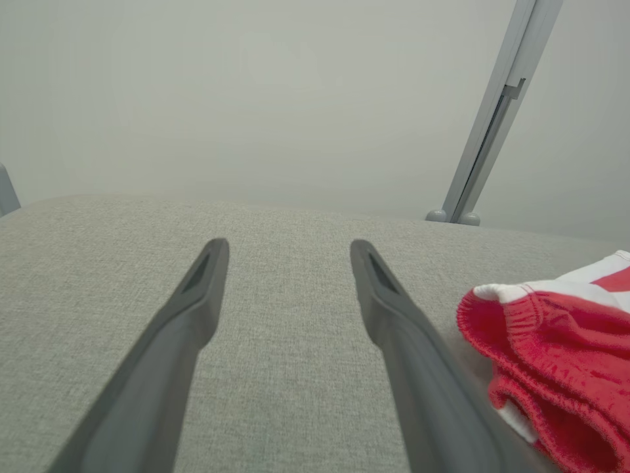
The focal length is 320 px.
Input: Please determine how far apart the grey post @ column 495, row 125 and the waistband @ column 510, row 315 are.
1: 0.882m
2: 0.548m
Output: 2
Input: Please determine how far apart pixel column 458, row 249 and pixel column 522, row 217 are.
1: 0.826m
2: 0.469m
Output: 2
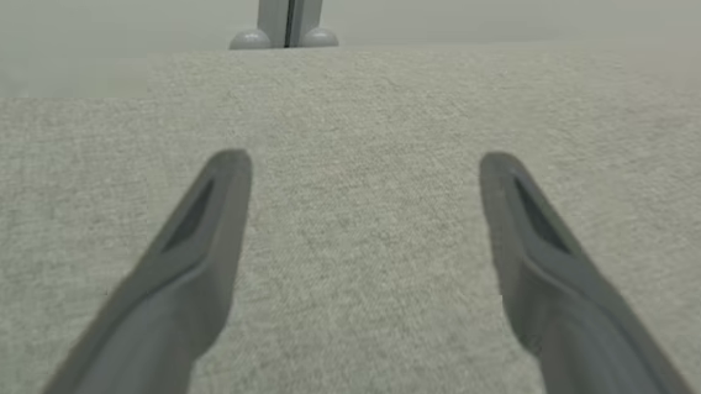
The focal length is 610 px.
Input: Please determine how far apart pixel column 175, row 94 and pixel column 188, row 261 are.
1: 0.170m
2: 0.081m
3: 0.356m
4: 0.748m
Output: 1
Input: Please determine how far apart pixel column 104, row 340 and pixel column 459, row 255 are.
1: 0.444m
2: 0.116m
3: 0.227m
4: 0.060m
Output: 2
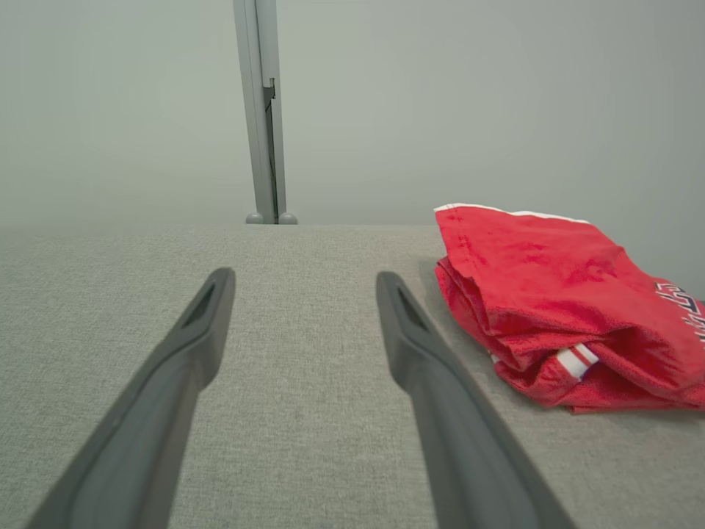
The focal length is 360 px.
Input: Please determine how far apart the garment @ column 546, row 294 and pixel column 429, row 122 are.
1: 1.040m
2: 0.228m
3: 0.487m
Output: 3
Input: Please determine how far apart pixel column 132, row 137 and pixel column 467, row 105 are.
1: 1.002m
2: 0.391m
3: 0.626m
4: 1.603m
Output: 3
